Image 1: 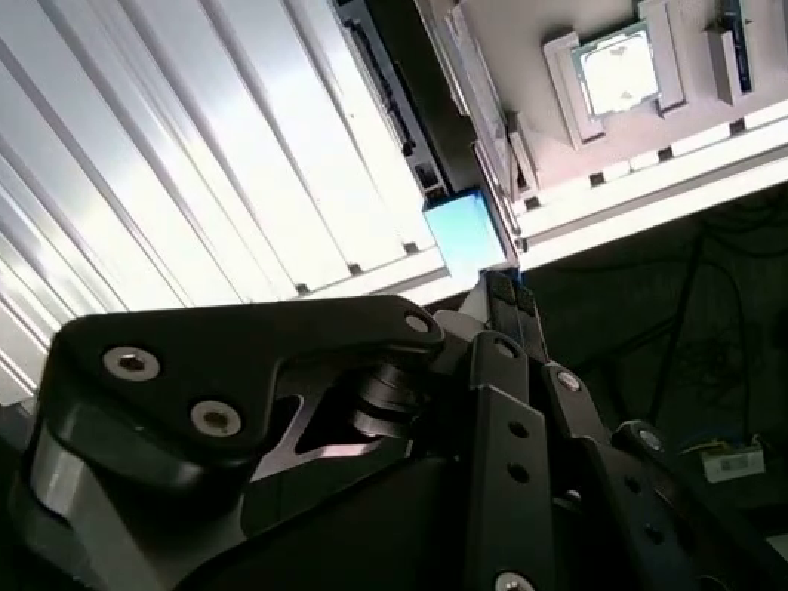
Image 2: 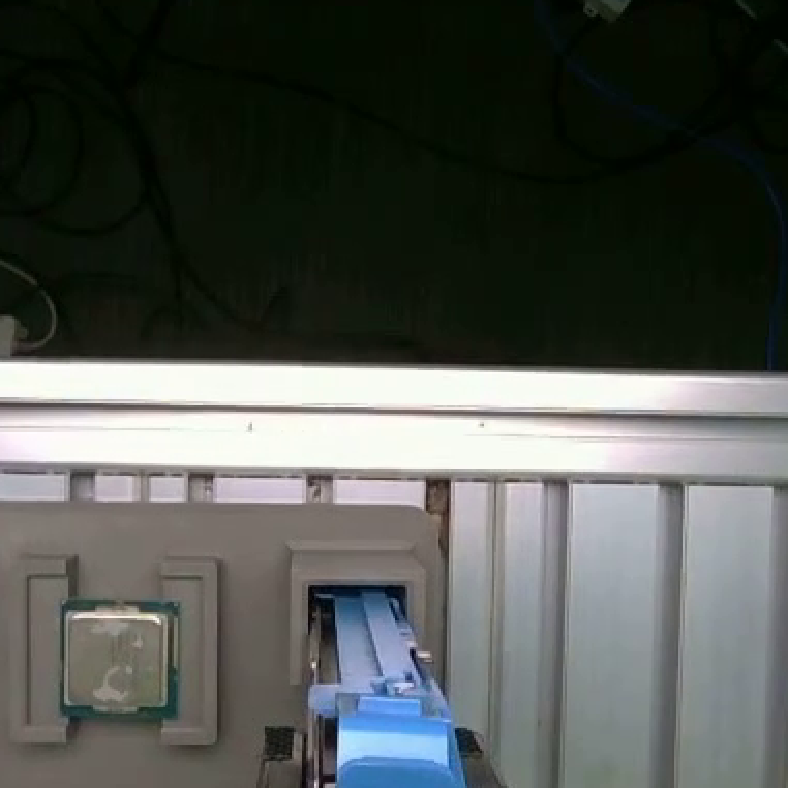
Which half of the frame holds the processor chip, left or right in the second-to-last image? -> Right
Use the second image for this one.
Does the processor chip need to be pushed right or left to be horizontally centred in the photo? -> Right
